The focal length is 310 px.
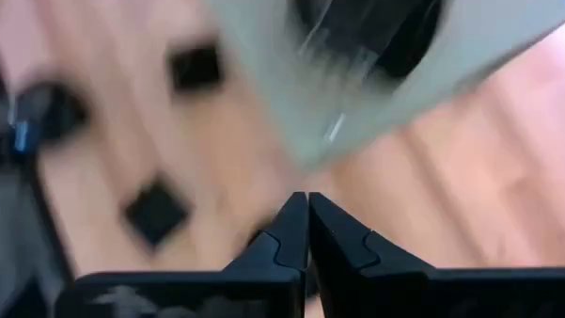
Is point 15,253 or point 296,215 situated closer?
point 296,215

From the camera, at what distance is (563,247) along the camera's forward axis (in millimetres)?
302

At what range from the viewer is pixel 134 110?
0.355 meters

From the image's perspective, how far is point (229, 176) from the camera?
0.338 meters

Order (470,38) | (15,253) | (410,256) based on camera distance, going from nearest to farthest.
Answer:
1. (410,256)
2. (470,38)
3. (15,253)

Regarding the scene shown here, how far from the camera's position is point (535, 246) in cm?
30.4

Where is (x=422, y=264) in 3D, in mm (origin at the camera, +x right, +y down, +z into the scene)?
(28, 21, 62)

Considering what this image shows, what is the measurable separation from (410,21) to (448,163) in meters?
0.207

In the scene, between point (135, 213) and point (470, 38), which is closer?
point (470, 38)

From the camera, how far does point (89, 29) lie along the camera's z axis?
37.2 centimetres

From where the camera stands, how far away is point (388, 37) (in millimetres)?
165

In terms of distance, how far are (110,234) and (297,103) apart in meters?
0.280

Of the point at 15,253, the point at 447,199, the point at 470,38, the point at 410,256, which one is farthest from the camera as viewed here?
the point at 15,253

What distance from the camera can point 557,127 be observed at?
1.034ft

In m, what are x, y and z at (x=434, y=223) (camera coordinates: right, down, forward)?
(0.157, 0.066, 0.315)

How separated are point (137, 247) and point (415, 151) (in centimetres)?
31.8

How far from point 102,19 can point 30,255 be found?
0.289 meters

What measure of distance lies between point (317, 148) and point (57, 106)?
328 mm

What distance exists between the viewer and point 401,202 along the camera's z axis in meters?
0.320

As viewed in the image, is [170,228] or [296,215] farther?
[170,228]

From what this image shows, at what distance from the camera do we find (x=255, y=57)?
192 millimetres

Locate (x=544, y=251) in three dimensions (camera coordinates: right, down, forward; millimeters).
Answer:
(262, 93, 303)

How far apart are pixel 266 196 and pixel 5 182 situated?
11.79 inches
